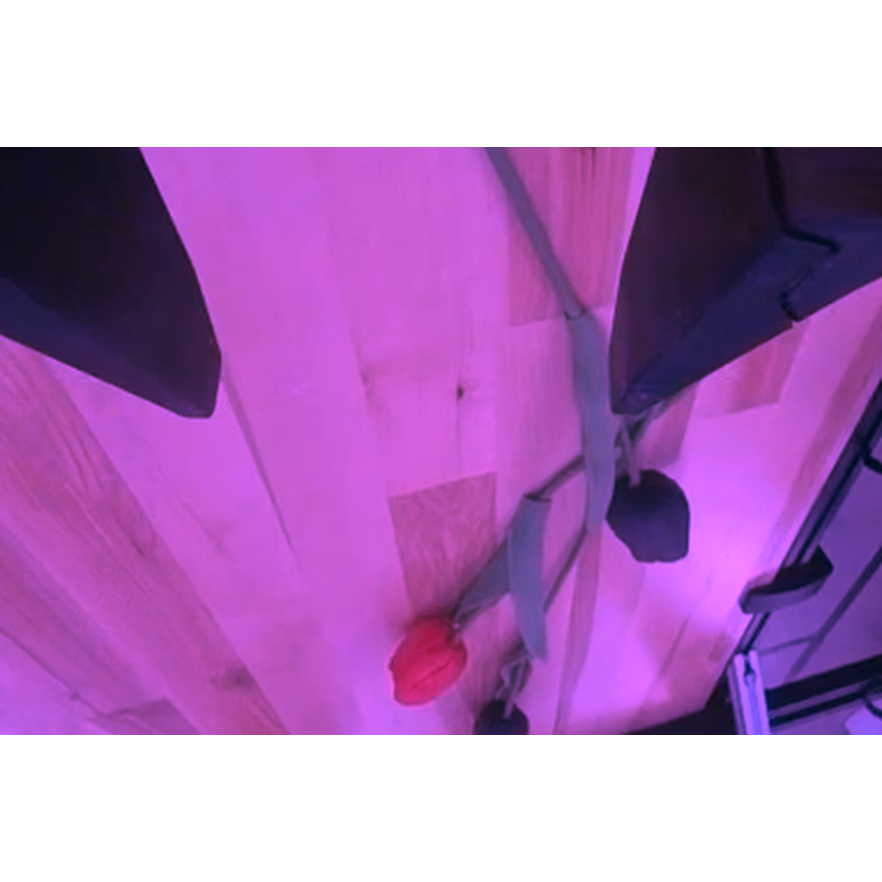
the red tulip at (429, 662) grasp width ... 39 mm
